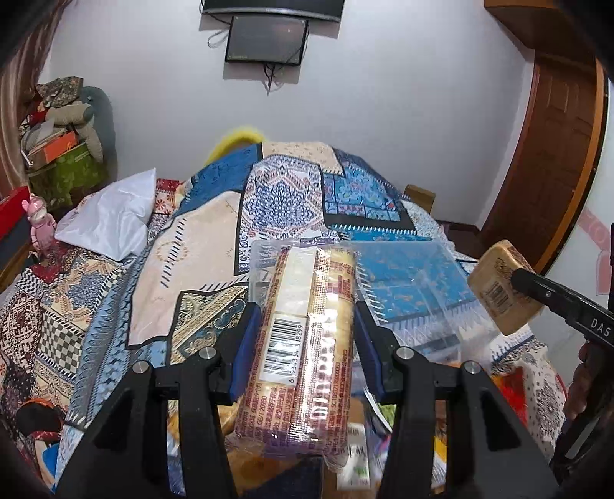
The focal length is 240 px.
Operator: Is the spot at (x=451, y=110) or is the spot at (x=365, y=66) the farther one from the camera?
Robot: spot at (x=451, y=110)
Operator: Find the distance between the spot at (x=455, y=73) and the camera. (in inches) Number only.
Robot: 39.9
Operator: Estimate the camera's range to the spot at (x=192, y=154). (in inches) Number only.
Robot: 47.7
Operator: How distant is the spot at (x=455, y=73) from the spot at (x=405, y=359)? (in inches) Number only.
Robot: 71.4
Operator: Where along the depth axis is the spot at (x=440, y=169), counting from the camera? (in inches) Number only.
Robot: 58.9
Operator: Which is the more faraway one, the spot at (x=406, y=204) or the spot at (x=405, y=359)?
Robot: spot at (x=406, y=204)
